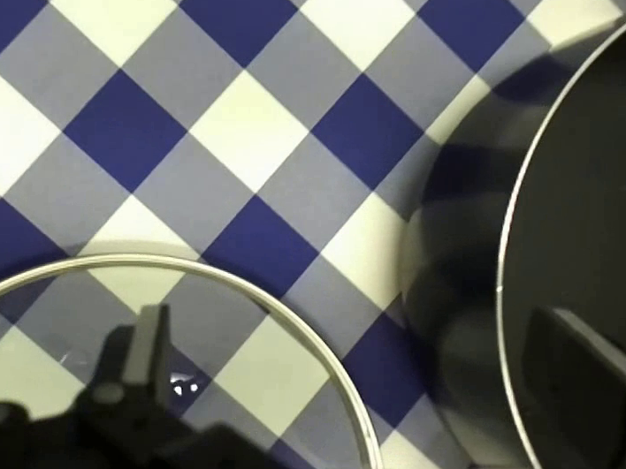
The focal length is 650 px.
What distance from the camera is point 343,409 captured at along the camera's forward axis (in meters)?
0.32

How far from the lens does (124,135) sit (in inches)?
11.71

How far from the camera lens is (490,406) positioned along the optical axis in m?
0.24

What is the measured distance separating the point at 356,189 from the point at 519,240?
0.282 feet

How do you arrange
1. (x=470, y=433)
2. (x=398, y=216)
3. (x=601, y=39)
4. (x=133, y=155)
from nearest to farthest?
1. (x=601, y=39)
2. (x=470, y=433)
3. (x=133, y=155)
4. (x=398, y=216)

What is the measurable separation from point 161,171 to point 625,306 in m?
0.25

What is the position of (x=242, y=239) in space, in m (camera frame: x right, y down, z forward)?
(-0.034, 0.003, 0.312)

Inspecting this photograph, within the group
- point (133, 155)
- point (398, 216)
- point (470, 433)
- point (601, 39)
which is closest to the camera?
point (601, 39)

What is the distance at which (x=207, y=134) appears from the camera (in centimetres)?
30.8

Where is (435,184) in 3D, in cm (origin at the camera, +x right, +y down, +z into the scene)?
(5.3, -2.2, 29.7)

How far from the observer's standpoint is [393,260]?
0.33 meters

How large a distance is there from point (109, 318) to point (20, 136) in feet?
0.31

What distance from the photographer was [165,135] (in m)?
0.30

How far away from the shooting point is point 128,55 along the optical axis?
11.74 inches

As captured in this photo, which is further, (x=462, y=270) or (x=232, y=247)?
(x=232, y=247)

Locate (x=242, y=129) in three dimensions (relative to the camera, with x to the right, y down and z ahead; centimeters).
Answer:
(-3.4, -5.1, 31.3)

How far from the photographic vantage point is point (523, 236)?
343 mm

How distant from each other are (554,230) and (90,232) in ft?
0.76

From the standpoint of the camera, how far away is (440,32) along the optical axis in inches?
13.37

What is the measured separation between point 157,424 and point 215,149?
21.8cm

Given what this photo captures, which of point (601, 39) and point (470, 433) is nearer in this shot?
point (601, 39)

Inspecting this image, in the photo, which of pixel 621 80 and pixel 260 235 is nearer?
pixel 260 235

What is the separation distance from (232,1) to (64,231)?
0.14 meters
